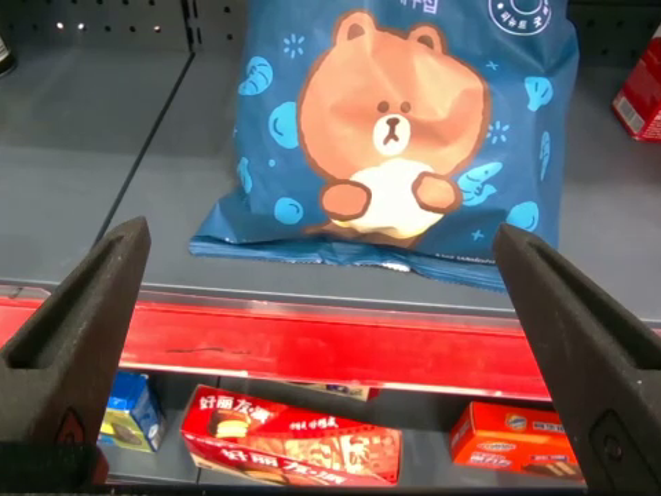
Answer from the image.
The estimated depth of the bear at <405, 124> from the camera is 17.4 cm.
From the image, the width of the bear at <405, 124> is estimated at 7.2 cm.
